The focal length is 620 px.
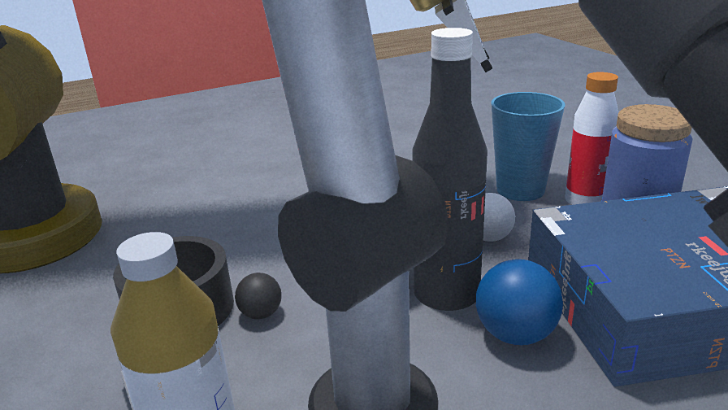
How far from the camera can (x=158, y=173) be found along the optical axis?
0.817 m

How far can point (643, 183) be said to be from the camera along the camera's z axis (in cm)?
58.0

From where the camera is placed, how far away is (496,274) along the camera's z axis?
1.554 feet

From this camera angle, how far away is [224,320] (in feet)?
1.758

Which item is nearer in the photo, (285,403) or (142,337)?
(142,337)

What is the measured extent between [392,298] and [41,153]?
0.457m

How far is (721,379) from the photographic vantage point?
44.9 cm

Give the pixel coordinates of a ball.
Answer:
(497, 217)

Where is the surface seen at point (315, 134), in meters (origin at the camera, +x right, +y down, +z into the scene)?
(-0.024, -0.035, 0.305)

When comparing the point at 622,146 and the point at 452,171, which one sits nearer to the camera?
the point at 452,171

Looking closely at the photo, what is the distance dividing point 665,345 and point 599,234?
0.365 ft

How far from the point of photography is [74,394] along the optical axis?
46.7 centimetres

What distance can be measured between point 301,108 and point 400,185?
0.223 ft

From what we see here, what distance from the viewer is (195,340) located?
0.347 meters

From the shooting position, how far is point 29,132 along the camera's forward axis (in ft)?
1.988

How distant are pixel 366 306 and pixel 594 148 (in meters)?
0.407

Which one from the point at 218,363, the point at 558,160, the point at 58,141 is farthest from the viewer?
the point at 58,141

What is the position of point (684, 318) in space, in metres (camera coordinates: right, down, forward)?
(0.221, 0.078, 0.425)

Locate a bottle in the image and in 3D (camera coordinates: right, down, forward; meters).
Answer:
(454, 174), at (0.069, -0.023, 0.472)
